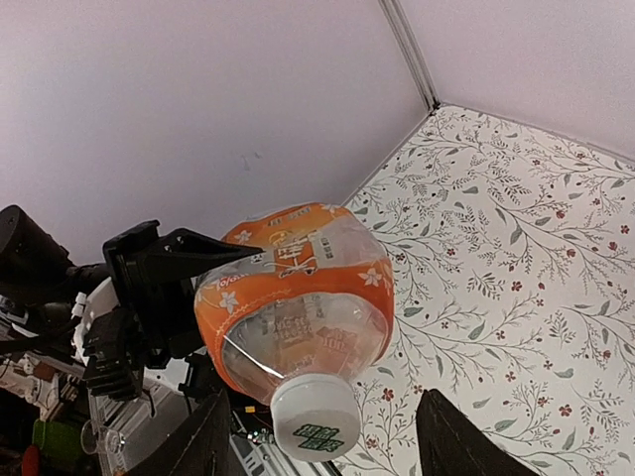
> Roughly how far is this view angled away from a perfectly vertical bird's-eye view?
47°
